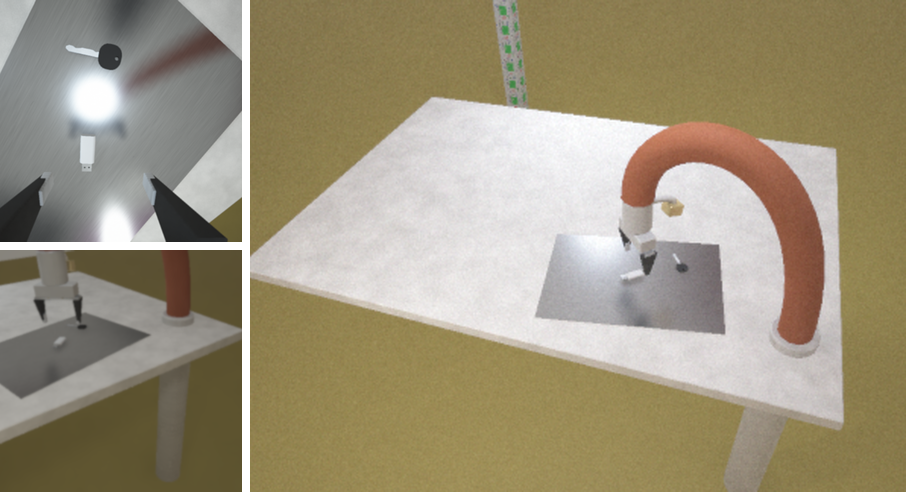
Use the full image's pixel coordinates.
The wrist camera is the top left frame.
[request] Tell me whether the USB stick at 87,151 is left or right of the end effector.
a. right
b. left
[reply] b.
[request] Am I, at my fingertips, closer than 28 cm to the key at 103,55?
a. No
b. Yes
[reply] b.
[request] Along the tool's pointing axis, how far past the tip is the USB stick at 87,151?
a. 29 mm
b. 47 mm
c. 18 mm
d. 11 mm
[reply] b.
